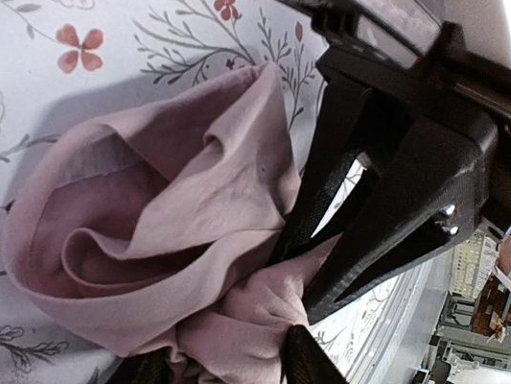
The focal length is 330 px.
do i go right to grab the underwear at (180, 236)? Nope.
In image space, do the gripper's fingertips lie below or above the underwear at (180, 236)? Below.
